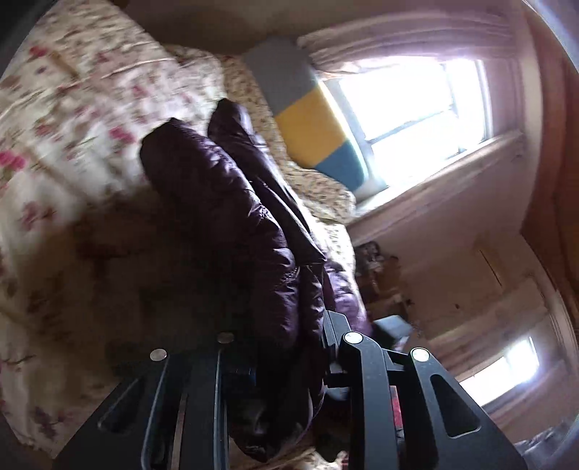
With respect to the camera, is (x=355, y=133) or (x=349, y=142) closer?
(x=349, y=142)

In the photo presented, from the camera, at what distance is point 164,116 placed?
0.227 metres

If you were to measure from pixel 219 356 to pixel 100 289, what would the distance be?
0.096 meters

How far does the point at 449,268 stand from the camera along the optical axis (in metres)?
2.550

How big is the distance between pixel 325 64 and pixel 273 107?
421 millimetres

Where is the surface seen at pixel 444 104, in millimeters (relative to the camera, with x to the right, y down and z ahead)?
(1246, -1120, 1232)

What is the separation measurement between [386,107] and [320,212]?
97.2 cm

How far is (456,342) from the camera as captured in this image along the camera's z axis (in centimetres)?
210.9

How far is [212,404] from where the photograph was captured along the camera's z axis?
0.160 ft

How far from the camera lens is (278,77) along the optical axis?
83.4 centimetres

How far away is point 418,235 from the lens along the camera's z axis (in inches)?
87.20

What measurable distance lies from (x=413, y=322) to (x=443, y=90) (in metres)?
2.753

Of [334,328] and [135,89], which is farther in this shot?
[135,89]

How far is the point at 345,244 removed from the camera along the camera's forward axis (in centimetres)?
129.7

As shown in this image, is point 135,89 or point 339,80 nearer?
point 135,89

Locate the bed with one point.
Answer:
(65,109)

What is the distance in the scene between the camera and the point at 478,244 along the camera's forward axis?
2.355 m

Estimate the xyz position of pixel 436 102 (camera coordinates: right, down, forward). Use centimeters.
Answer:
(116.2, -111.7, 122.8)
